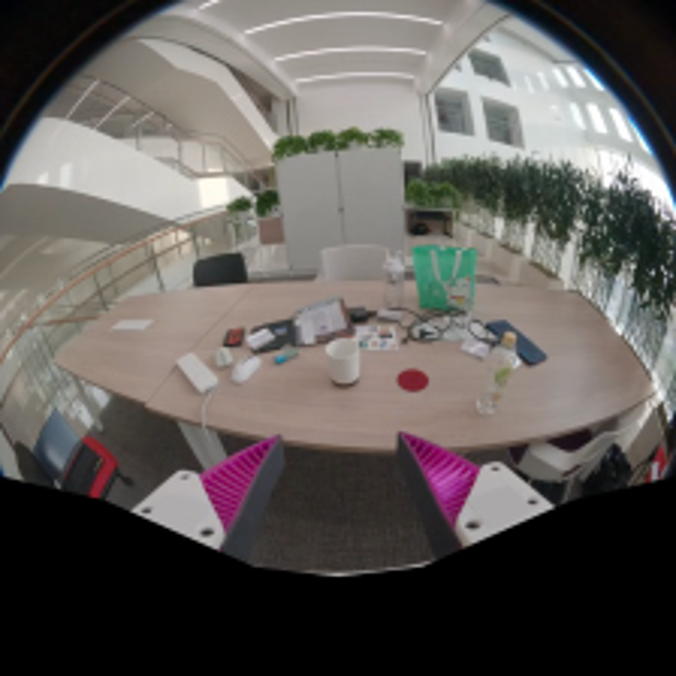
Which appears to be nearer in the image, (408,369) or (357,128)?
(408,369)

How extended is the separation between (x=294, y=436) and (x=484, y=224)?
17.281 ft

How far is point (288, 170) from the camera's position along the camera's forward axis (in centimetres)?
278.9

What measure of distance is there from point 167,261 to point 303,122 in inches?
227.24

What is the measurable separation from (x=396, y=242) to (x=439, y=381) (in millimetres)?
2863

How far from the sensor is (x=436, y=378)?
2.310ft

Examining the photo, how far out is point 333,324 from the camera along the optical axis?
959 mm

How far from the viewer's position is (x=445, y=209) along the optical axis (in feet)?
9.634

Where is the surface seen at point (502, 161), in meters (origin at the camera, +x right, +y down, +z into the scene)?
(2.605, -2.776, 2.818)

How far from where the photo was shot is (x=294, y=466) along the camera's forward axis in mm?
1262

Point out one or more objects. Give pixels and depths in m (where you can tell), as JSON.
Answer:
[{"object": "black chair", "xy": [218, 270], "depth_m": 1.822}, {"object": "green container", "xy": [445, 279], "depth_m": 0.959}, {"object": "pale glass-like vessel", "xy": [493, 387]}, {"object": "white cabinet", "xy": [342, 197], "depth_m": 2.948}, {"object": "small cup", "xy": [345, 360], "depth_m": 0.655}, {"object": "long wooden table", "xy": [182, 327], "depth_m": 1.103}]

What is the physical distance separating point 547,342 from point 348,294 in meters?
0.913

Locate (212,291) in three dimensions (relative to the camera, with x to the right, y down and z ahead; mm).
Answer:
(-768, -278, 1476)

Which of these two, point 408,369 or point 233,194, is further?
point 233,194

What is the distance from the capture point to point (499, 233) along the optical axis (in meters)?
3.838

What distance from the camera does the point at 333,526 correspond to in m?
0.959

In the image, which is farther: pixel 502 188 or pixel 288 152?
pixel 502 188

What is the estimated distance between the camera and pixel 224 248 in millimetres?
5010
